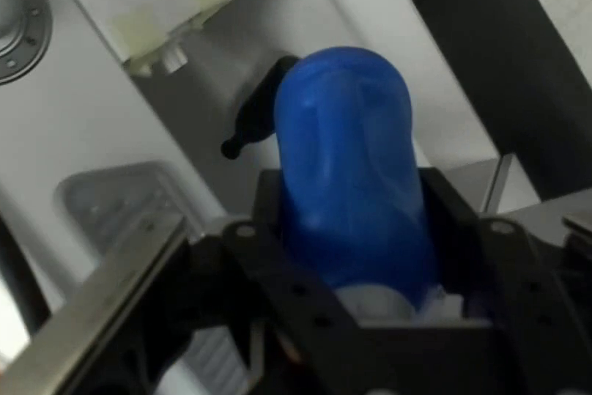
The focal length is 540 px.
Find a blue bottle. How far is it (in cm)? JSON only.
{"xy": [354, 223], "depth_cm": 13.3}
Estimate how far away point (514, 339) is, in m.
0.082
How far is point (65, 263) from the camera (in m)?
0.172
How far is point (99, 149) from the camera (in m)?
0.193
